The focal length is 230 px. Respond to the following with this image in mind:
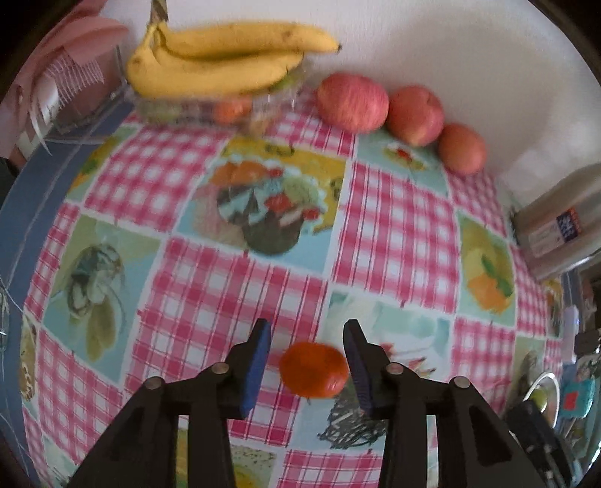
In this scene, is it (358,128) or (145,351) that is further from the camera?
(358,128)

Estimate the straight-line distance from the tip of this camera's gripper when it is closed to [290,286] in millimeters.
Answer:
32

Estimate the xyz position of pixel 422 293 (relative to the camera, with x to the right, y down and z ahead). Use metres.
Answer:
(0.095, 0.024, 0.168)

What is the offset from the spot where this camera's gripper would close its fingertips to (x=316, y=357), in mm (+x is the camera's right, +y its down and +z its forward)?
(6, 13, -19)

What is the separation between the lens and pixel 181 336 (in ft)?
0.425

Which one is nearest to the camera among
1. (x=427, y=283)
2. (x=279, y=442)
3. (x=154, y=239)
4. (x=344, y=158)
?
(x=279, y=442)

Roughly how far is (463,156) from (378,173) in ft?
0.402

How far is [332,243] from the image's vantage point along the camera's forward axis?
16.7 centimetres

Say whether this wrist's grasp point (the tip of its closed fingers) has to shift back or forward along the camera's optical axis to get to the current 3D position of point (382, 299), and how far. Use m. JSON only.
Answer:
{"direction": "forward", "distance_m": 0.030}

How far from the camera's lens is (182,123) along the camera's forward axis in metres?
0.183

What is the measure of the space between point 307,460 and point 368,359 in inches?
4.14

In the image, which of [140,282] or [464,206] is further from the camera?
[464,206]

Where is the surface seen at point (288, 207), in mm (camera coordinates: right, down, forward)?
(-12, -43, 170)

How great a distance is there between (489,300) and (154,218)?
316mm

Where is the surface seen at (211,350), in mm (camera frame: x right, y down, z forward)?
(-59, 55, 131)

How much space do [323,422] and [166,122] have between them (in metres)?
0.304

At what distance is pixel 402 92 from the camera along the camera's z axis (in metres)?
0.186

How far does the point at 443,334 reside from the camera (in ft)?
0.527

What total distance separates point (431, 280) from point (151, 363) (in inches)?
8.72

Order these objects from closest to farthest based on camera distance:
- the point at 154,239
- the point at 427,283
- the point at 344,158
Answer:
the point at 154,239 → the point at 427,283 → the point at 344,158

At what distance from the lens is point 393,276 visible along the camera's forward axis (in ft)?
0.549

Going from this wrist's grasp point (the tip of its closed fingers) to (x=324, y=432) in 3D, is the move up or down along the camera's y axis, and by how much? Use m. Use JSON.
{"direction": "down", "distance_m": 0.078}

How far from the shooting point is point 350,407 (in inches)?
5.25

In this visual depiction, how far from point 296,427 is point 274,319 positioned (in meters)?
0.075

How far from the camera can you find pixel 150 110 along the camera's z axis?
0.506 feet

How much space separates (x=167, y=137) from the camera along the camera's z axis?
177 millimetres
